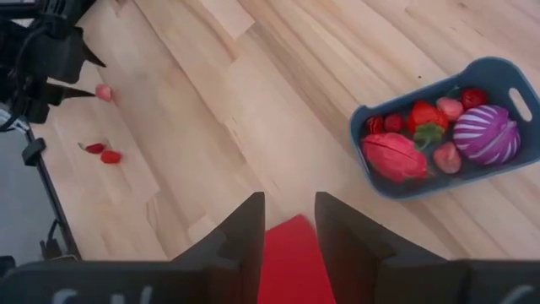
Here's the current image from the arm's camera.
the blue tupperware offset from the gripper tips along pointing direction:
0.176 metres.
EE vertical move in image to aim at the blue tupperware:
Up.
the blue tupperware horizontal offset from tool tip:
0.205 metres to the right.
